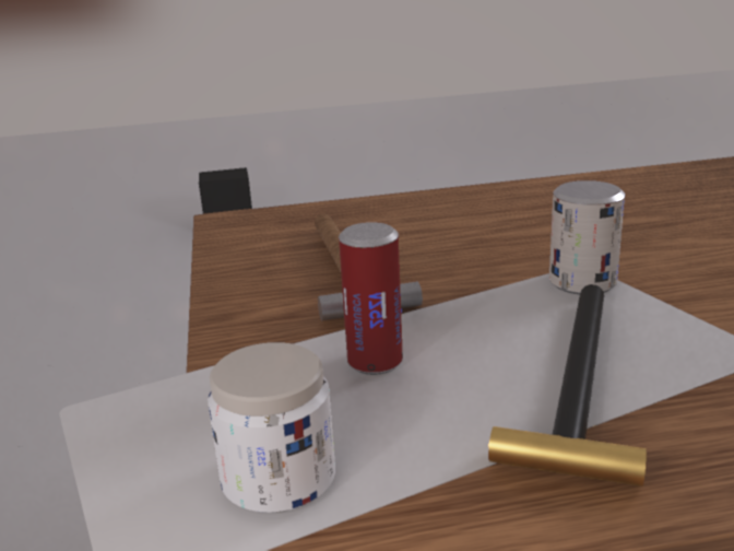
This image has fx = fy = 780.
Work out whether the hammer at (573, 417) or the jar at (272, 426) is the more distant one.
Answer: the hammer
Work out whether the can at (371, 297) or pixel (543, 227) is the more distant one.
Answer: pixel (543, 227)
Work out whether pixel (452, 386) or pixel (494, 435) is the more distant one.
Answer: pixel (452, 386)
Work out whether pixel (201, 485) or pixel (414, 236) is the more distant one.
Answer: pixel (414, 236)
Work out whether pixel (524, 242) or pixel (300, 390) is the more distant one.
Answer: pixel (524, 242)
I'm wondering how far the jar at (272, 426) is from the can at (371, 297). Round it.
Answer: 20 centimetres
